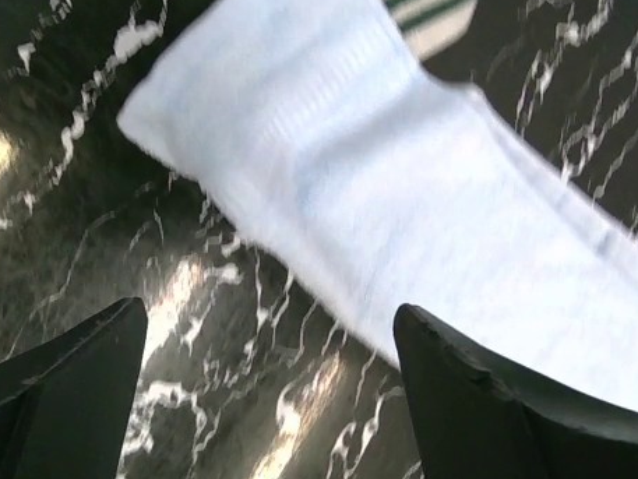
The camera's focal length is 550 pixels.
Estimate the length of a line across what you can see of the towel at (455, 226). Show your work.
Physical span ≈ 17.7 cm
Edge pixels: (353, 333), (531, 149)
Span in the image = √((531 − 353)² + (333 − 149)²) = 256 px
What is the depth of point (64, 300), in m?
0.290
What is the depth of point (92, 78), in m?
0.278
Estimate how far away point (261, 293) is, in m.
0.327
